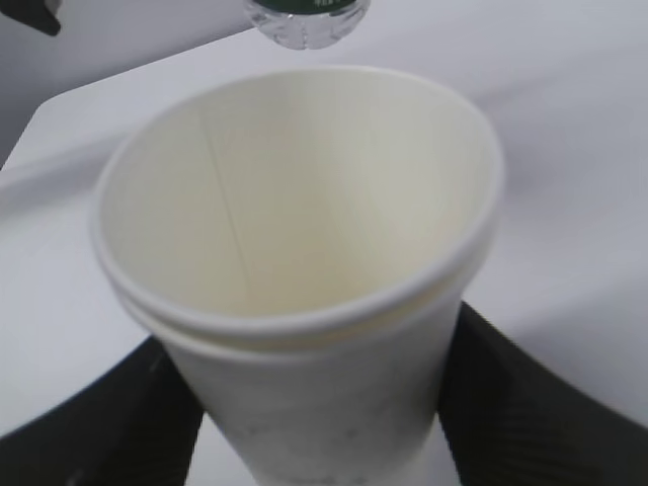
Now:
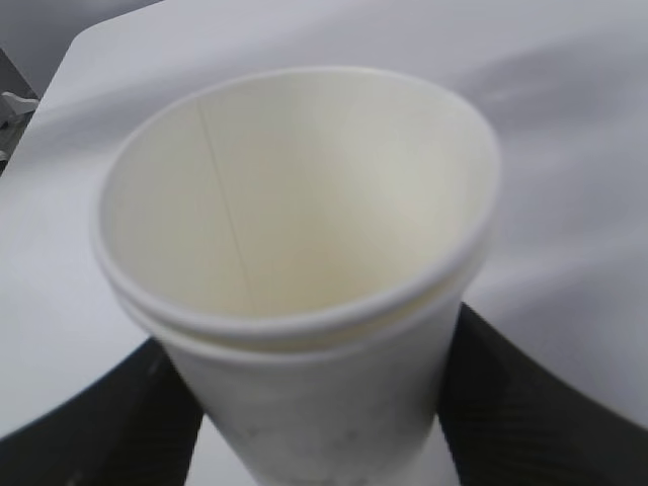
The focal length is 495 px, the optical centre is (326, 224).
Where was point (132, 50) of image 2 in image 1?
[95, 115]
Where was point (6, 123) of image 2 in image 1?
out of view
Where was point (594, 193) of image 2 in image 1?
[508, 214]
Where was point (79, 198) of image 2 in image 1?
[44, 249]
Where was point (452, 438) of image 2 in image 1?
on the gripper
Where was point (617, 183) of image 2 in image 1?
[525, 205]
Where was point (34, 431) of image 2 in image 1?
on the gripper
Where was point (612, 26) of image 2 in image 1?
[520, 81]
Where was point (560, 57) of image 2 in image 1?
[478, 107]
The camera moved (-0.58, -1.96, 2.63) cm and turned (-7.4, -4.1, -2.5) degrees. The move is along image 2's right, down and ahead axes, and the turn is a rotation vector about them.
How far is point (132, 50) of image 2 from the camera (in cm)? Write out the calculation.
Same point in image 1: (95, 115)
Lens distortion: small
With the camera's turn undone = (95, 115) rotated by (7.4, 4.1, 2.5) degrees = (135, 41)
Shift in y = 41 - 50 = -9 px, too small to triangulate
Depth by eye ≈ 52.1 cm
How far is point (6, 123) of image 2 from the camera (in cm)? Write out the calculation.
Same point in image 1: out of view, so can't triangulate
Depth by eye ≈ 214.8 cm
